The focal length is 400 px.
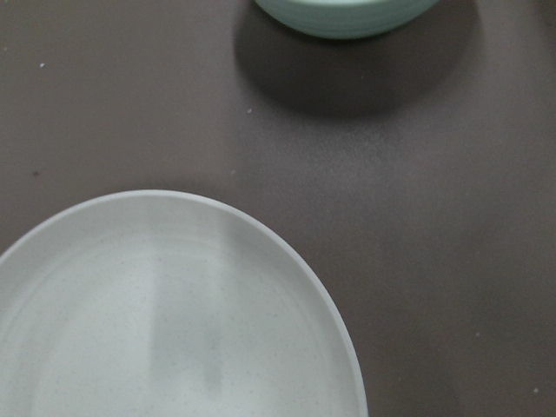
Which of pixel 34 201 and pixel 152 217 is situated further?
pixel 34 201

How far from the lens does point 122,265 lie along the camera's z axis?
210 millimetres

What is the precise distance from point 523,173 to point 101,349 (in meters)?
0.23

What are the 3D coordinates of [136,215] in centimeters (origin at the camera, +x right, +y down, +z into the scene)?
(-7.2, 0.4, 20.3)

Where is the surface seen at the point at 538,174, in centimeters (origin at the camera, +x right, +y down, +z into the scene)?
(12.4, -1.6, 19.1)

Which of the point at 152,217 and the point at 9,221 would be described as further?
the point at 9,221

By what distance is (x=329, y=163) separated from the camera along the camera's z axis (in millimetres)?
210

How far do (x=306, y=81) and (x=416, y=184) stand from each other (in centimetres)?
8.3

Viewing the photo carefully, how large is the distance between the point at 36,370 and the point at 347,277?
16.3 cm

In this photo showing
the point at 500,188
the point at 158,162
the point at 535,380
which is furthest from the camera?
the point at 158,162

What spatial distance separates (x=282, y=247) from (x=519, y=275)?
10.8cm

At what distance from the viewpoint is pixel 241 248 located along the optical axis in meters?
0.19

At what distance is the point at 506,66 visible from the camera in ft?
0.68

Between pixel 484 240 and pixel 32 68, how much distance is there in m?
0.29

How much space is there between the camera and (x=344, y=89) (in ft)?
0.72

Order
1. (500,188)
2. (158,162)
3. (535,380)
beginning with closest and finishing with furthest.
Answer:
(535,380) < (500,188) < (158,162)

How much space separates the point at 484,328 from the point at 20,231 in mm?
250

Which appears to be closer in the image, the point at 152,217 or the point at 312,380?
the point at 312,380

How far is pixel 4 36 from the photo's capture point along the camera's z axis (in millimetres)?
271

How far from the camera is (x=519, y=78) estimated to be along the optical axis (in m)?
0.20

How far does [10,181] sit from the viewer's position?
0.24 meters

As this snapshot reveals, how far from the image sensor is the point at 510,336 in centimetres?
17.6

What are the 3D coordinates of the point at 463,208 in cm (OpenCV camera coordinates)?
(8.9, 0.0, 19.3)
